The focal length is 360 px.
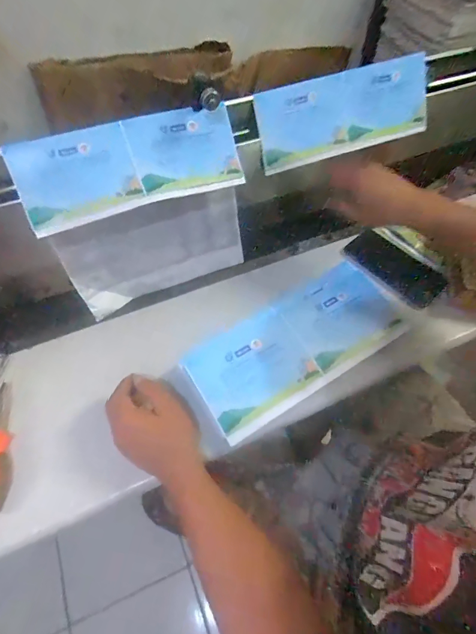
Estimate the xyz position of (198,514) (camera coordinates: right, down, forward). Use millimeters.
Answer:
(-43, 215, 394)

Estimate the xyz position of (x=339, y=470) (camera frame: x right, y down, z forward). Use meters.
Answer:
(0.145, 0.220, 0.518)

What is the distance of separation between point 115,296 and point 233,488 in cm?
35.9

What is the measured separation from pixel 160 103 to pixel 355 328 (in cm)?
75.0

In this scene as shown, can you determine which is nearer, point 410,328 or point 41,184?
point 41,184

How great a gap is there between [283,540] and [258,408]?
0.184 metres

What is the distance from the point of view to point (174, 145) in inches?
19.81

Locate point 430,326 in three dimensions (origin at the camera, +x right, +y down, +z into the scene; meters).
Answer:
(0.293, 0.014, 0.551)

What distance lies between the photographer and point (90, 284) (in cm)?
58.0

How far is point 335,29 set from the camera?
95.3cm

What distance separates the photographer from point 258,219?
0.695m

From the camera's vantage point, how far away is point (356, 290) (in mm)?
543

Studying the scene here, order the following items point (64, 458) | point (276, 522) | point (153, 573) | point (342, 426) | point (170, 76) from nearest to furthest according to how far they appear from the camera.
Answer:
point (64, 458) → point (276, 522) → point (342, 426) → point (170, 76) → point (153, 573)

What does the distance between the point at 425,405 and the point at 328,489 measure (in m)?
0.192

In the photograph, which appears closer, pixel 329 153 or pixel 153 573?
pixel 329 153

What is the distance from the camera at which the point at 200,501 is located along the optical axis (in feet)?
1.315

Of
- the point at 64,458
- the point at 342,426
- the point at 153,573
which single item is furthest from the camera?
the point at 153,573

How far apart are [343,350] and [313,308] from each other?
0.074m

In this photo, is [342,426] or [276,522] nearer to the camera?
[276,522]

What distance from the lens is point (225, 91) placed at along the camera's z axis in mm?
934

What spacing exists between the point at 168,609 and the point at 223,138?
3.642 feet

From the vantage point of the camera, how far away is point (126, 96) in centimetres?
86.9

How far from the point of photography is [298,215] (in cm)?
70.6
